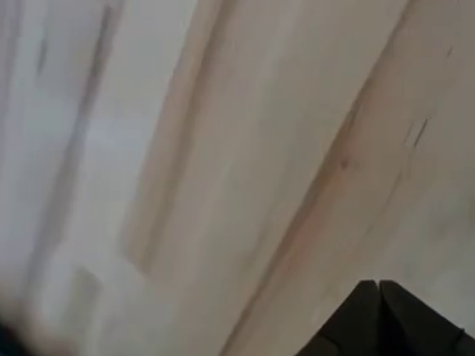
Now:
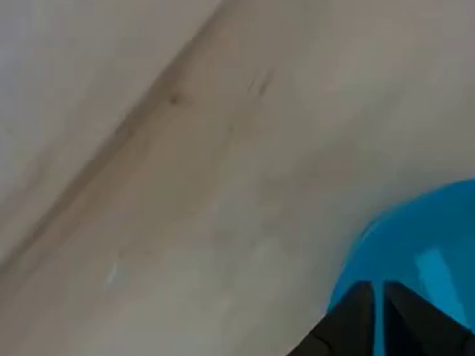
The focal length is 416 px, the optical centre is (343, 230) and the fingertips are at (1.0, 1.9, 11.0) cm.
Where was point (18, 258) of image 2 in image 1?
[254, 304]
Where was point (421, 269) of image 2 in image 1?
out of view
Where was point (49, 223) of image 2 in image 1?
[270, 277]
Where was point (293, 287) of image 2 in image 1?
[473, 321]
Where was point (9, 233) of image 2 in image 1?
[247, 286]
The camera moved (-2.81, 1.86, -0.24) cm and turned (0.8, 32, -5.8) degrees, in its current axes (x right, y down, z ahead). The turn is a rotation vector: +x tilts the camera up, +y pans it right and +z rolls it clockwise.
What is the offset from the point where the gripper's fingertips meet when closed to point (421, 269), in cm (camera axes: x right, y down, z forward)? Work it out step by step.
In image 1: out of view, so can't triangulate
Depth ≈ 17.9 cm
Right of the camera = (x - centre x) * depth / focal length = (421 - 343) * 17.9 / 416 = 3.4 cm
Down from the camera = (y - centre y) * depth / focal length = (269 - 230) * 17.9 / 416 = 1.7 cm
From the fingertips = (right, down, depth) - fingertips = (3.4, 1.7, 17.9) - (1.0, 1.9, 11.0) = (2.4, -0.2, 6.9) cm
Between the fingers? no
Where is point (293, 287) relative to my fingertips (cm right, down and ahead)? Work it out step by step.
In image 1: (473, 321)
Lens distortion: small
Corrected for the turn = (473, 321) rotated by (-0.8, -32, 5.8) degrees = (224, 327)
Parallax in x = 224 - 293 = -69 px
Pixels from centre = 224 - 343 = -119 px
Depth = (focal length * move right - pixels from centre * move ahead) / parallax = (416 * (-2.81) - (-119) * (-0.24)) / (-69) = (-1168.96 - 28.56) / (-69) = -1197.52 / (-69) = 17.4 cm
Right of the camera = (x - centre x) * depth / focal length = (293 - 343) * 17.4 / 416 = -2.1 cm
Down from the camera = (y - centre y) * depth / focal length = (287 - 230) * 17.4 / 416 = 2.4 cm
From the fingertips = (right, down, depth) - fingertips = (-2.1, 2.4, 17.4) - (1.0, 1.9, 11.0) = (-3.1, 0.5, 6.4) cm
Between the fingers? no
